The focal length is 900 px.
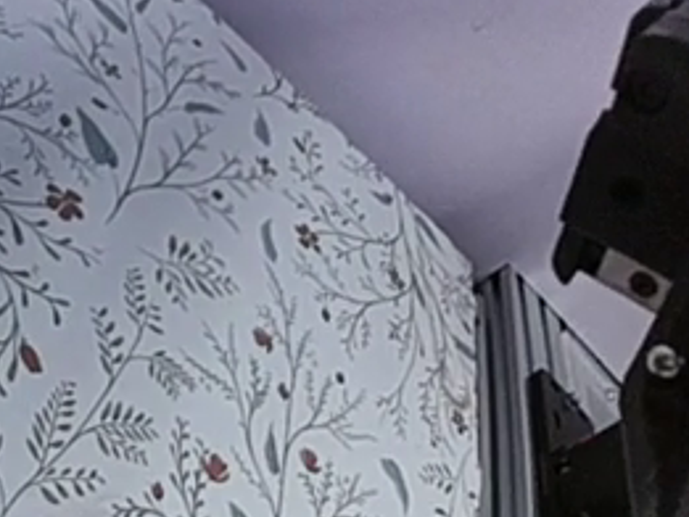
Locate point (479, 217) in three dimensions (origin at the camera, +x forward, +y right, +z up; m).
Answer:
(0.674, 0.101, 0.030)

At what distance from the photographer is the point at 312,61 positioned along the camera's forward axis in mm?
612

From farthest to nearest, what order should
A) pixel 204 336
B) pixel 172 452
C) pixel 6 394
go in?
pixel 204 336 → pixel 172 452 → pixel 6 394

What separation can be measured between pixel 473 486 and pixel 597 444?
100 millimetres

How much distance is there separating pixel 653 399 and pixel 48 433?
186mm

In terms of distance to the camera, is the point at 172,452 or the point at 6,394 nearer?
the point at 6,394

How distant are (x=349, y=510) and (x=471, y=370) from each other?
188mm

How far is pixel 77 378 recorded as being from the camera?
285 millimetres

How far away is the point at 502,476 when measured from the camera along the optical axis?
48.8 centimetres

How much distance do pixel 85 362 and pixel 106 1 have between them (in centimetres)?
24.2

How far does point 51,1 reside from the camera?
0.412 meters

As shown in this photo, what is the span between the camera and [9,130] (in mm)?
330

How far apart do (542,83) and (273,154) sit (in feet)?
0.736

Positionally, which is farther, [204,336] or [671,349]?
[204,336]

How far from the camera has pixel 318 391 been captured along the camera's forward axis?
0.393 meters

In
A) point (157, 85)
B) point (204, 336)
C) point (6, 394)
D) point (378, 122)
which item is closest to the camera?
point (6, 394)

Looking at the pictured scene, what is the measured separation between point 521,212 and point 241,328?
35.0cm

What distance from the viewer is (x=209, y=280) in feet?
1.242

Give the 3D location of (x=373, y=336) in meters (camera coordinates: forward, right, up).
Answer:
(0.463, 0.015, -0.040)

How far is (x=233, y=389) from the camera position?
34.7cm

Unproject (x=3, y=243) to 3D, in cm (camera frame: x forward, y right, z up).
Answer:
(29.3, -11.7, 0.5)

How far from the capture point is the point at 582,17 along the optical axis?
1.926ft

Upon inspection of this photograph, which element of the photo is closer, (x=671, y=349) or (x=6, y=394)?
(x=671, y=349)
